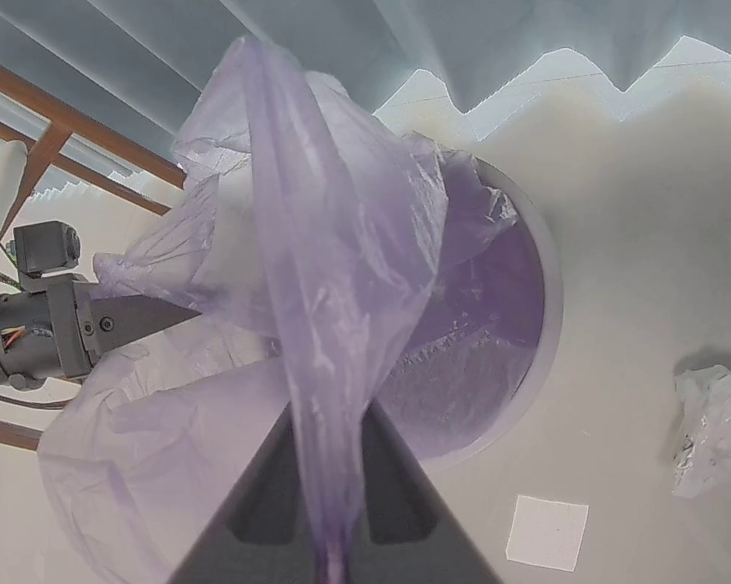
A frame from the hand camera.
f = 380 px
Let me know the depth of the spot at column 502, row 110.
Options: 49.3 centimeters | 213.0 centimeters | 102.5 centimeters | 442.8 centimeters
49.3 centimeters
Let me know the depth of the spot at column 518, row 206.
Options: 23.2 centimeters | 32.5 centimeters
23.2 centimeters
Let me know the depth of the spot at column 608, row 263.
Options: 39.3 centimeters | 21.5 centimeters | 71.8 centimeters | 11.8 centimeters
39.3 centimeters
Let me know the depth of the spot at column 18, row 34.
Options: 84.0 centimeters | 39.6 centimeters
39.6 centimeters
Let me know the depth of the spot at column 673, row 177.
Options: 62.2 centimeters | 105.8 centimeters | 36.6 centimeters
36.6 centimeters
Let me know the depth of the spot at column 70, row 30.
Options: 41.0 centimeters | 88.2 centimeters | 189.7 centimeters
41.0 centimeters
